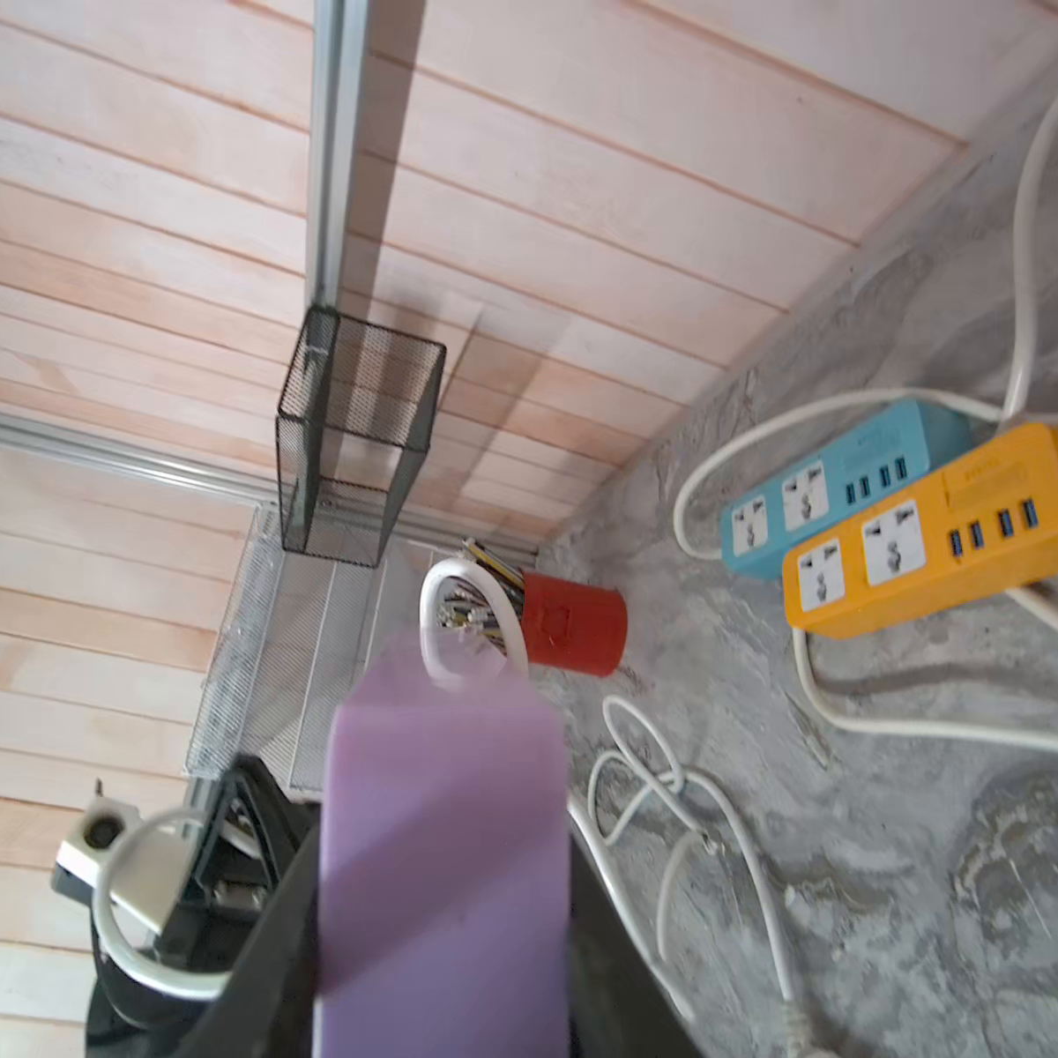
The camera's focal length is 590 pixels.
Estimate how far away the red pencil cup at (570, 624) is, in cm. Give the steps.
True size ≈ 8.5 cm
Endpoints: (562, 667), (579, 584)
Apparent size = sqrt((579 - 562)^2 + (667 - 584)^2) = 85 px
Depth = focal length * true size / apparent size = 590 * 8.5 / 85 = 59.0 cm
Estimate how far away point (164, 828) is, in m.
0.32
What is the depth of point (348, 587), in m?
0.82
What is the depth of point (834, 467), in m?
0.36
